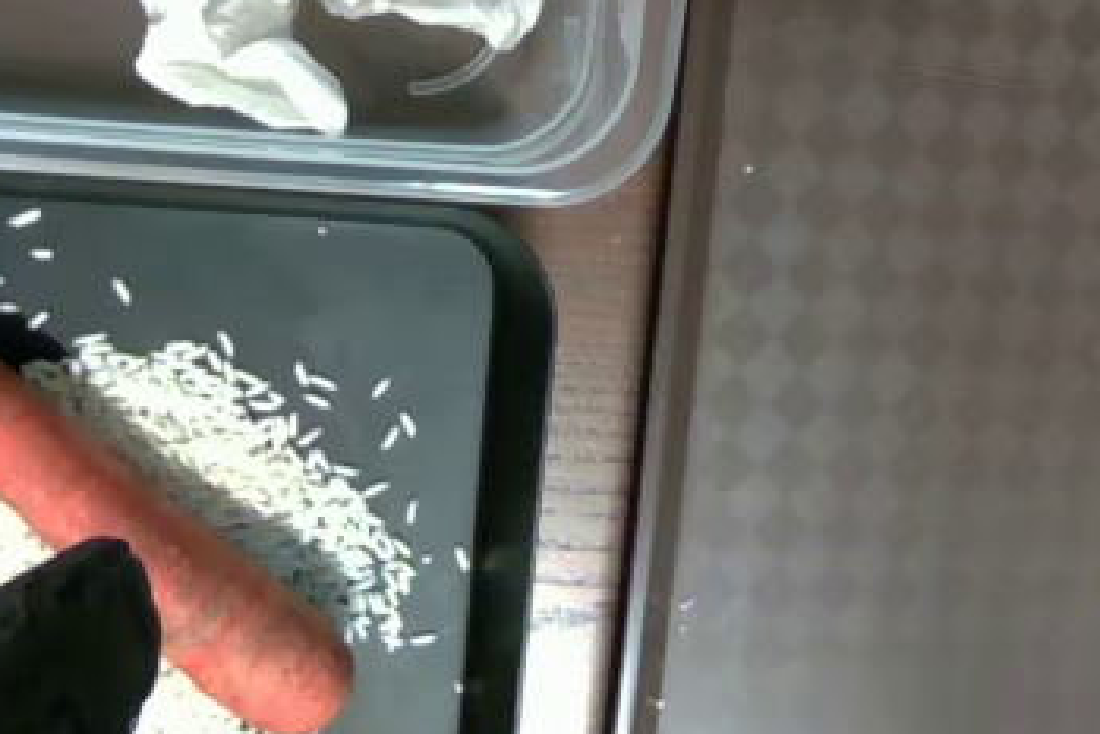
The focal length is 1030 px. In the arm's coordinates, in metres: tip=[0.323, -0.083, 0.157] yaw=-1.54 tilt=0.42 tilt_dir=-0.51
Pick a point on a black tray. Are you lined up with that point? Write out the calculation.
Black tray: at (379, 291)
Where the gripper would land: (477, 300)
Gap right in the image: about -0.023 m
Gap up in the image: about 0.004 m
Image right, in the arm's axes = (cos(yaw), sin(yaw)) = (cos(-1.54), sin(-1.54)) = (0.031, -1.000)
Image up, in the arm's axes = (-sin(yaw), cos(yaw)) = (1.000, 0.031)
Move = gap right * image right + gap up * image up = -0.023 * (0.031, -1.000) + 0.004 * (1.000, 0.031) = (0.003, 0.023) m
New position = tip + move = (0.323, -0.083) + (0.003, 0.023) = (0.326, -0.060) m
Distance to move = sqrt(0.003^2 + 0.023^2) = 0.023 m
Lined up (within 0.02 m)? 0.023 >= 0.02, so no
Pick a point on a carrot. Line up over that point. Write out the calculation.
Carrot: at (253, 641)
Where the gripper would land: (477, 300)
Gap right in the image: about -0.052 m
Gap up in the image: about -0.070 m
Image right, in the arm's axes = (cos(yaw), sin(yaw)) = (cos(-1.54), sin(-1.54)) = (0.031, -1.000)
Image up, in the arm's axes = (-sin(yaw), cos(yaw)) = (1.000, 0.031)
Move = gap right * image right + gap up * image up = -0.052 * (0.031, -1.000) + (-0.070) * (1.000, 0.031) = (-0.072, 0.050) m
New position = tip + move = (0.323, -0.083) + (-0.072, 0.050) = (0.251, -0.033) m
Distance to move = sqrt((-0.072)^2 + 0.050^2) = 0.088 m
Lined up before moving (within 0.02 m)? 0.088 >= 0.02, so no
